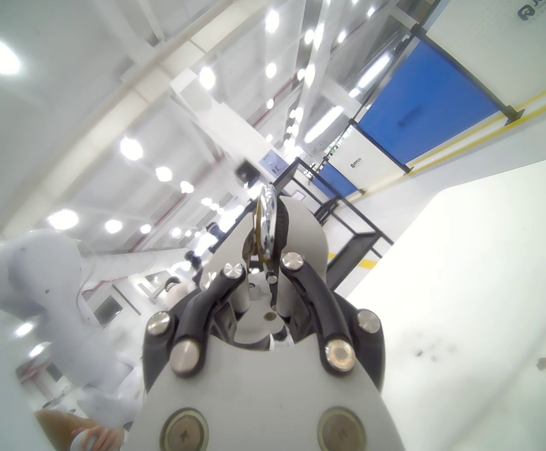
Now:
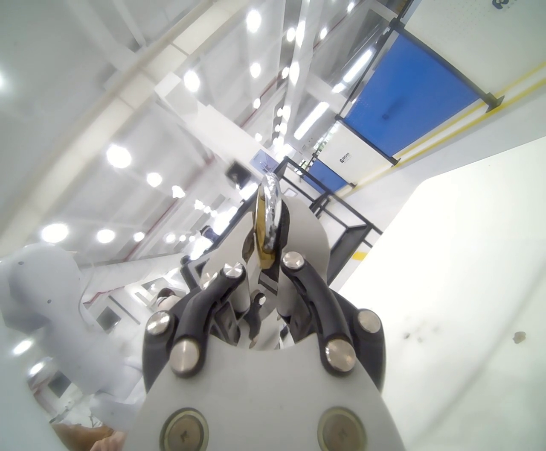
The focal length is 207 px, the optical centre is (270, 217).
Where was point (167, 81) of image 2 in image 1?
[183, 77]
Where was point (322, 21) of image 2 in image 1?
[341, 25]
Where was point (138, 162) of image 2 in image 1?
[149, 155]
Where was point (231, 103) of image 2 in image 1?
[245, 102]
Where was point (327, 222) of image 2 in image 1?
[334, 227]
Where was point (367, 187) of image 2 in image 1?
[377, 194]
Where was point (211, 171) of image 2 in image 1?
[221, 168]
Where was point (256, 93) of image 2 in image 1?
[270, 94]
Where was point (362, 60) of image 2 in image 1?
[378, 66]
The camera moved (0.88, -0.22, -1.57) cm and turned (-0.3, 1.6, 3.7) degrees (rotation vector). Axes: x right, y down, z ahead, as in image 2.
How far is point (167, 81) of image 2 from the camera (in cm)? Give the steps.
In image 1: (183, 77)
Lens distortion: small
With the camera's turn undone = (183, 77) rotated by (0.3, -1.6, -3.7) degrees = (167, 80)
Shift in y = 80 − 81 = -1 px, too small to triangulate
Depth ≈ 256.4 cm
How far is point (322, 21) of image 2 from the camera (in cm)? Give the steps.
In image 1: (341, 25)
Lens distortion: too large to triangulate
Depth ≈ 414.9 cm
